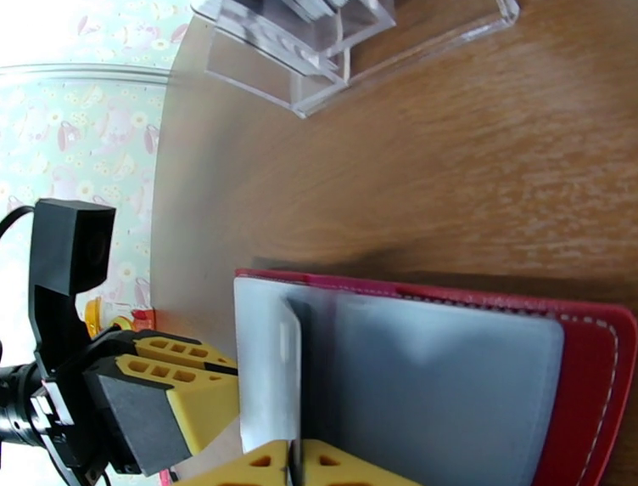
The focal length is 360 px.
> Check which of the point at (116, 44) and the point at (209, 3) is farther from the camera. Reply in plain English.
The point at (116, 44).
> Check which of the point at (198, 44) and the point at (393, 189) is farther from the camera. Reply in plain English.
The point at (198, 44).
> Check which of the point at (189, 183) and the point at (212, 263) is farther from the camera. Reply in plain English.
The point at (189, 183).
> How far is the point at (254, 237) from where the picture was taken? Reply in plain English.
I'd estimate 17.5cm.
